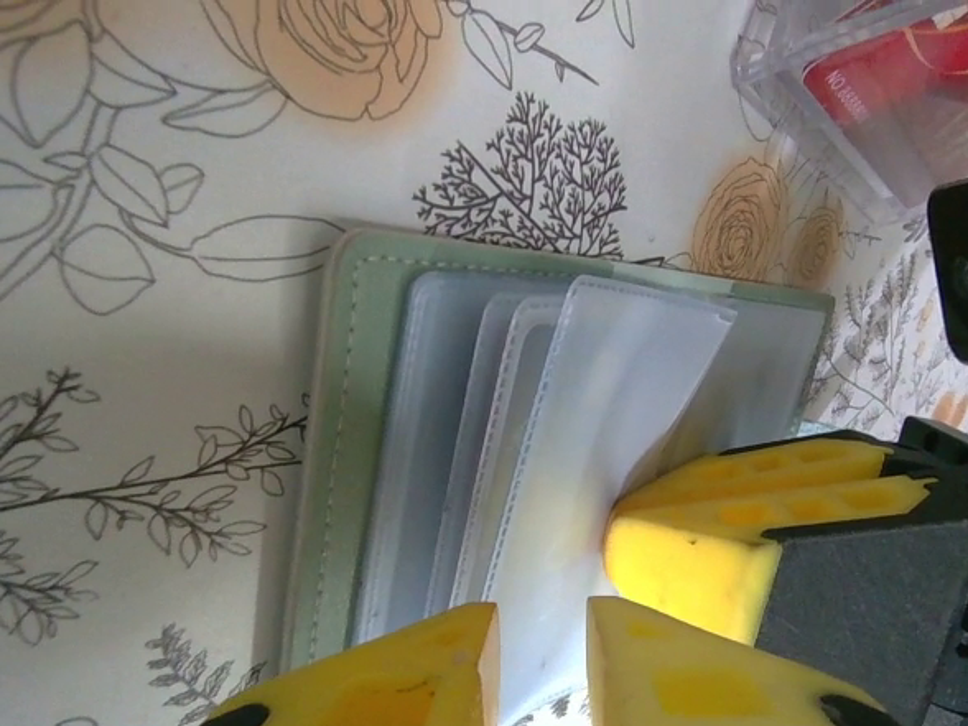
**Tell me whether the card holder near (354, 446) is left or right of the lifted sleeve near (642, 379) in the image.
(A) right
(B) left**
B

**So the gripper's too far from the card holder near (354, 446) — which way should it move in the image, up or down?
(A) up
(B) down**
A

